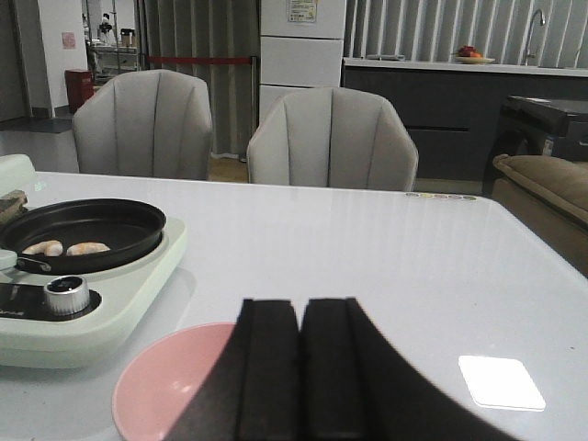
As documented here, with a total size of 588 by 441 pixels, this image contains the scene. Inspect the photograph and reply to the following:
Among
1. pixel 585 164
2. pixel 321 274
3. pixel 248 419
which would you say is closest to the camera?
pixel 248 419

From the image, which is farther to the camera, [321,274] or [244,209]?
[244,209]

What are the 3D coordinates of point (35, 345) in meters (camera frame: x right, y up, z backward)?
(-0.196, -0.104, -0.350)

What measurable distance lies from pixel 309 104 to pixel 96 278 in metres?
1.026

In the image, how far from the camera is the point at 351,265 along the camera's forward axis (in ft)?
1.989

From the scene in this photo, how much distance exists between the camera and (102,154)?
1.603 meters

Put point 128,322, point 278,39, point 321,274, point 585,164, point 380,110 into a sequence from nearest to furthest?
point 128,322 → point 321,274 → point 380,110 → point 585,164 → point 278,39

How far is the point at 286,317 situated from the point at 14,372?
388mm

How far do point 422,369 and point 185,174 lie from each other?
130.8 centimetres

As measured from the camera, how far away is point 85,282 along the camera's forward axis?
0.384 meters

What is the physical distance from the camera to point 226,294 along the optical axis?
52.3 cm

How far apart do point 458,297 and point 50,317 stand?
1.412 feet

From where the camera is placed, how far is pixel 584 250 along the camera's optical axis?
1.158 meters

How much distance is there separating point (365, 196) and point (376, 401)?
83.7 cm

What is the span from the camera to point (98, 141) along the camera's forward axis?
158.7 cm

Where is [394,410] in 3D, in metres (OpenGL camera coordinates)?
(0.016, -0.031, -0.070)

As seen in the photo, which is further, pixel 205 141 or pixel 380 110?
pixel 205 141

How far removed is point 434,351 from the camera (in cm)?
44.1

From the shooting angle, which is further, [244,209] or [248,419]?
[244,209]

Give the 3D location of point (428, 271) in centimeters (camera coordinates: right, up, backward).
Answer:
(18.2, -8.2, -60.1)

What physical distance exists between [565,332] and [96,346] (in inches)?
18.15

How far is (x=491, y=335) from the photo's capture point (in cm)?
47.0

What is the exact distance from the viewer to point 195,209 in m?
0.780
